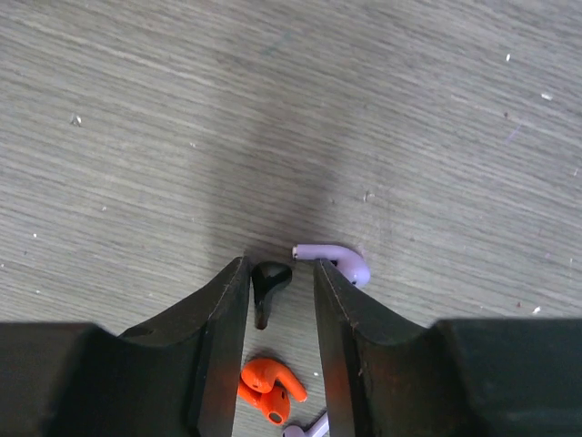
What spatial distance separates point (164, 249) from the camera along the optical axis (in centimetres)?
15.0

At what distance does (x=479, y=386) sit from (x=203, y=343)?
0.177ft

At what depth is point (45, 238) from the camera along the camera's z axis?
0.148 metres

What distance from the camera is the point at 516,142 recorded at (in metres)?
0.139

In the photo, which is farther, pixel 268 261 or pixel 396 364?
pixel 268 261

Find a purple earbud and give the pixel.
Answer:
(338, 259)

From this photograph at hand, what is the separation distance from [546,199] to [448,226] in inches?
1.61

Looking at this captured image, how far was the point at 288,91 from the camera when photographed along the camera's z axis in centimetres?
13.4

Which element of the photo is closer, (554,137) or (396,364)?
(396,364)

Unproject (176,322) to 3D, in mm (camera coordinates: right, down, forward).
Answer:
(-24, 22, 79)

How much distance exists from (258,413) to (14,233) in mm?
136

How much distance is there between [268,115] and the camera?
13.6 cm

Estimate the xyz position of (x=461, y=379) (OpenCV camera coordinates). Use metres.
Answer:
(0.015, 0.014, 0.031)

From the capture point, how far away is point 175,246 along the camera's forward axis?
0.149 meters

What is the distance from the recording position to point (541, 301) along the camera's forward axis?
0.157 meters

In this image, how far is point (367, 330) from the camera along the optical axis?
73mm

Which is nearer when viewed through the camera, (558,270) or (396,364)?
(396,364)
